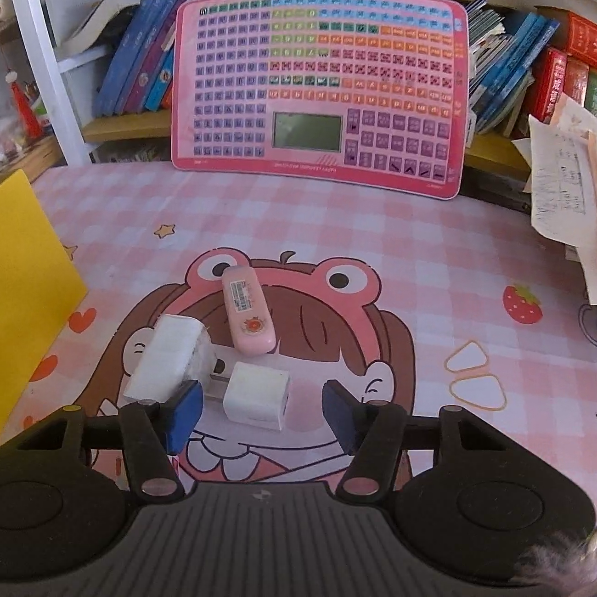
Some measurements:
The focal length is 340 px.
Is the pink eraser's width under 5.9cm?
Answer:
Yes
